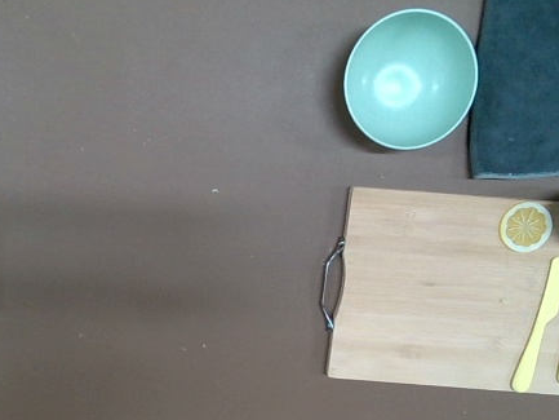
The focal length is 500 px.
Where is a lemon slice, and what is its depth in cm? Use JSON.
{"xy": [527, 226], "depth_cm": 56.9}
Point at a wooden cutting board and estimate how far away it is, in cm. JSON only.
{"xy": [440, 301], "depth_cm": 59.6}
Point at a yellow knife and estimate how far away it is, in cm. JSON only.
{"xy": [553, 297], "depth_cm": 59.0}
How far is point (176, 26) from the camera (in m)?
0.54
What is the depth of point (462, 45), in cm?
49.2
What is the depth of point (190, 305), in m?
0.61
